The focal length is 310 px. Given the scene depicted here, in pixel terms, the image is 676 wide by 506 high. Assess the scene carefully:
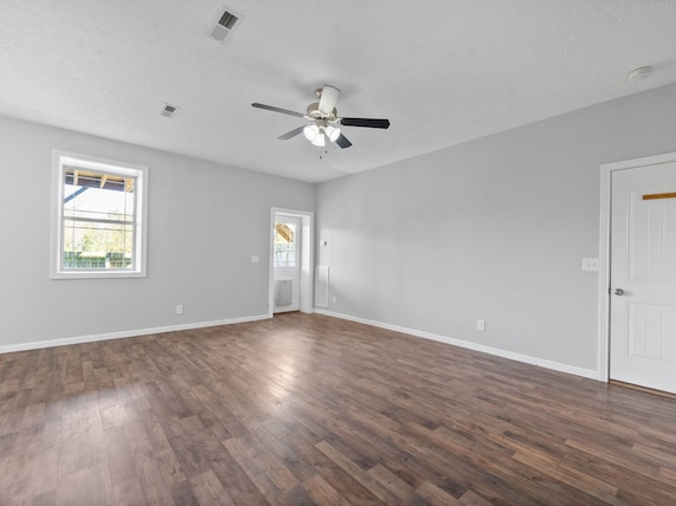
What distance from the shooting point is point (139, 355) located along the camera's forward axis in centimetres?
384

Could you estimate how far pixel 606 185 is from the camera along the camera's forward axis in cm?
307

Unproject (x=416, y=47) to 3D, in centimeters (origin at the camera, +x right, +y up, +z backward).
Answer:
(61, 159, -237)

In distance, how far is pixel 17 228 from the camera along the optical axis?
3983mm

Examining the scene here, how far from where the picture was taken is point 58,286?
4230 mm

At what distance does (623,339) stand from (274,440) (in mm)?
3413

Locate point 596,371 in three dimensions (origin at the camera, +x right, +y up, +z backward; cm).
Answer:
(267, -123, -310)

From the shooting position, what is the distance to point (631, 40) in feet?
7.25

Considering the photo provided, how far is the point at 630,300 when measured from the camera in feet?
9.70

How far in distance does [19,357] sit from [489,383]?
17.1ft

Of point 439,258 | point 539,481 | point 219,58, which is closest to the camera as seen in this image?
point 539,481

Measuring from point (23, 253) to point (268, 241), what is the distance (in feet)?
10.9

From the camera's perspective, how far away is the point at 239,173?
5764 mm

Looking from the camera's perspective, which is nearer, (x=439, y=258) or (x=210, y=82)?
(x=210, y=82)

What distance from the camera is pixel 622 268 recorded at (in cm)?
300

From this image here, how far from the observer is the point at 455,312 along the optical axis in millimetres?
4334

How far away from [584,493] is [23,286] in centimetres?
582

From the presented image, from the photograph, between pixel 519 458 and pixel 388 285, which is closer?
pixel 519 458

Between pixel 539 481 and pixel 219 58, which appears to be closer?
pixel 539 481

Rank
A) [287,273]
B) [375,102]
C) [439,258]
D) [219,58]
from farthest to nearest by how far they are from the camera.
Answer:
[287,273] → [439,258] → [375,102] → [219,58]

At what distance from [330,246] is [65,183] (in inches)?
166

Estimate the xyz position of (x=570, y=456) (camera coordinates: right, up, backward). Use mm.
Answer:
(1452, -1276, -1881)

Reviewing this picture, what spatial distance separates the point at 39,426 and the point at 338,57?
352 centimetres
